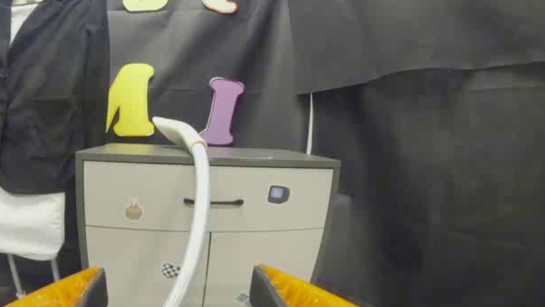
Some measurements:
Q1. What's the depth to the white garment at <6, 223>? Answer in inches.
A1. 16.4 inches

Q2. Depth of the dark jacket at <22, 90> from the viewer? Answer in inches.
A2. 17.8 inches

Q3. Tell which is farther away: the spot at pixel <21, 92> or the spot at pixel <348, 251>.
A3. The spot at pixel <348, 251>

